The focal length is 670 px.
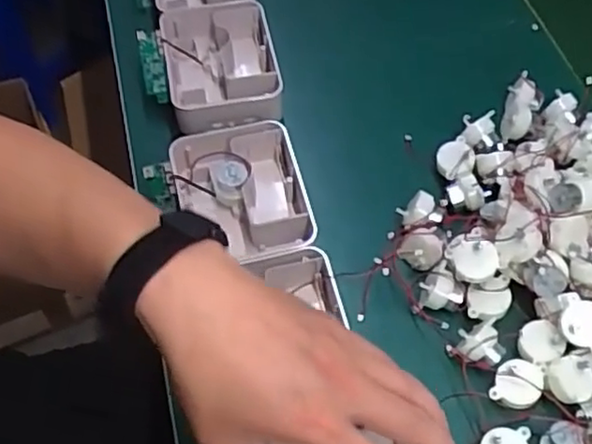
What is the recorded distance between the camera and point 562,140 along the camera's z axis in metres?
0.548

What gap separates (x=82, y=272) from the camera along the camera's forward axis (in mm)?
346

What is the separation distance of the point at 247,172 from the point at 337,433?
0.277 m

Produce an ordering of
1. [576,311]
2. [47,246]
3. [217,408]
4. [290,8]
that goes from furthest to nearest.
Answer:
[290,8] > [576,311] > [47,246] > [217,408]

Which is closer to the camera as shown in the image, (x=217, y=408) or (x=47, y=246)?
(x=217, y=408)

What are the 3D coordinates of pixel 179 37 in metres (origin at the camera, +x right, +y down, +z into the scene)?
(-0.112, -0.177, 0.657)

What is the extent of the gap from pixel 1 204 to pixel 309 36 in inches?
26.56

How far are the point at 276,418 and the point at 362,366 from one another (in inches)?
1.99

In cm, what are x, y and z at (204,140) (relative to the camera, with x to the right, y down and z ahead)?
(-7.6, -6.7, 56.3)

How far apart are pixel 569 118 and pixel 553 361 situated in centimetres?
24.5

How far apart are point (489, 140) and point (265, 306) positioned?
1.096ft

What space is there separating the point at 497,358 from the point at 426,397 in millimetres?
150

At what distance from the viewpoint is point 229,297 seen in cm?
32.5

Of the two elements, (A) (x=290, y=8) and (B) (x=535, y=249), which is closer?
(B) (x=535, y=249)

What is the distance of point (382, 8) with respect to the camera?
2.719ft

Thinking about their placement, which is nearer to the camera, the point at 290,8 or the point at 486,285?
the point at 486,285

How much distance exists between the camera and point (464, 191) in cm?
55.1

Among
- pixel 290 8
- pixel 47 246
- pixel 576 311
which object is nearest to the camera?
pixel 47 246

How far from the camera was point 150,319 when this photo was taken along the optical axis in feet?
1.026

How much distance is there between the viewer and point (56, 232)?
350 millimetres

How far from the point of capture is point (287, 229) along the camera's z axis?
0.516 meters

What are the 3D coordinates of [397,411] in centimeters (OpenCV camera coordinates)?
(5.0, 9.4, 32.7)

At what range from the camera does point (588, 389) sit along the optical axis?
17.74 inches
